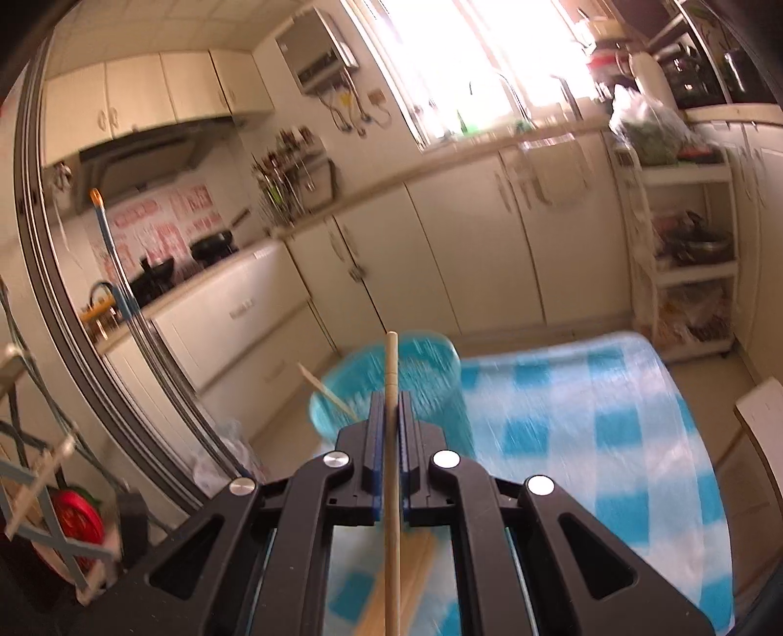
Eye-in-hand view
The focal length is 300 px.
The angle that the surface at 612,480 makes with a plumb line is 90 deg.
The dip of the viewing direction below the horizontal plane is 21 deg.
